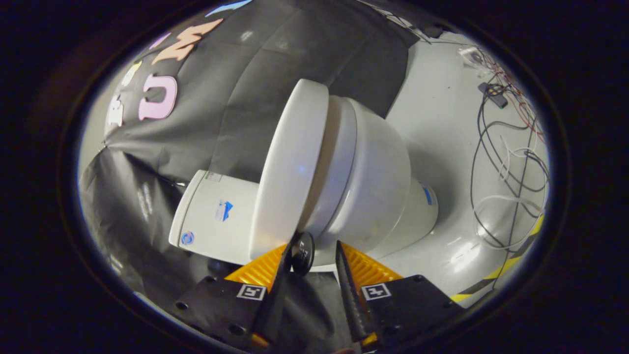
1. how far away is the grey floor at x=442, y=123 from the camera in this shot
35.3 centimetres
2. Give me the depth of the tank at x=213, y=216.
40.7 centimetres
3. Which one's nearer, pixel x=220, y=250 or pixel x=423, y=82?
Pixel x=220, y=250
